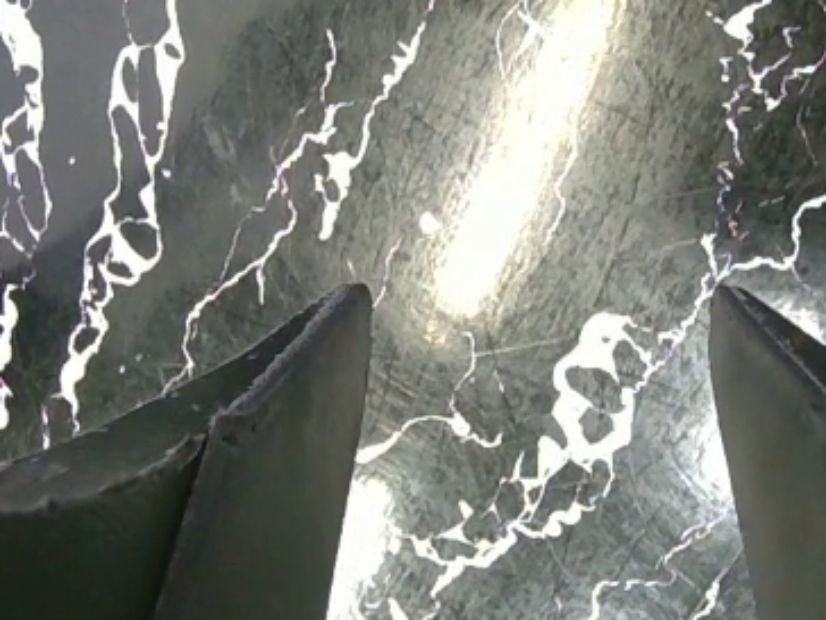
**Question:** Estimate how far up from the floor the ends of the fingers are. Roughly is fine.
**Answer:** Around 8 cm

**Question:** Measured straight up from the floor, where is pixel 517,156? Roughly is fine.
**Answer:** Around 0 cm

